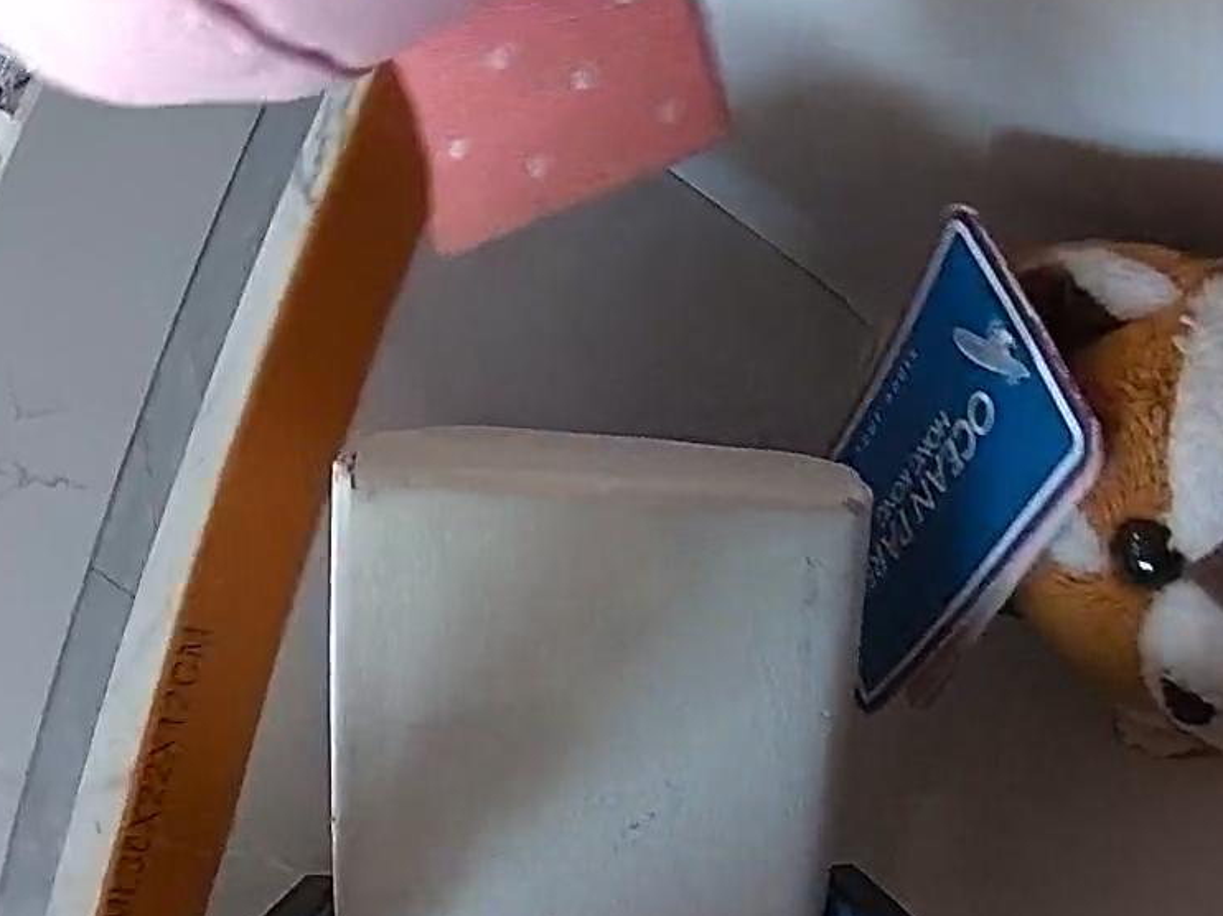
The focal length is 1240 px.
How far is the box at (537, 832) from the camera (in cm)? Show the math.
Actual span ~ 5.0 cm
Endpoints: (334, 824), (823, 844)
Apparent span = sqrt((823 - 334)**2 + (844 - 824)**2) = 489 px
Distance = focal length * actual span / apparent span = 1240 * 5.0 / 489 = 12.7 cm
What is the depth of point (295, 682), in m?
0.183
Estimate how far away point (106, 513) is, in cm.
157.3
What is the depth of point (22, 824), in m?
1.574
